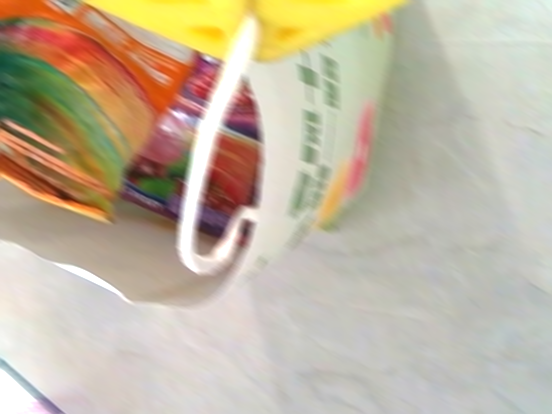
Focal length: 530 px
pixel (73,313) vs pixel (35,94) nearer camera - Pixel (35,94).
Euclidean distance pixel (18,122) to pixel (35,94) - 1.0 centimetres.
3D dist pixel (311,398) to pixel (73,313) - 31.2 centimetres.
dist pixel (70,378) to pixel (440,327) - 45.7 centimetres.
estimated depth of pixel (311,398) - 45.5 centimetres.
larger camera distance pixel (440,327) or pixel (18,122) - Pixel (440,327).
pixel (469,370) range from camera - 38.4 centimetres.
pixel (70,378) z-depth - 62.5 centimetres.
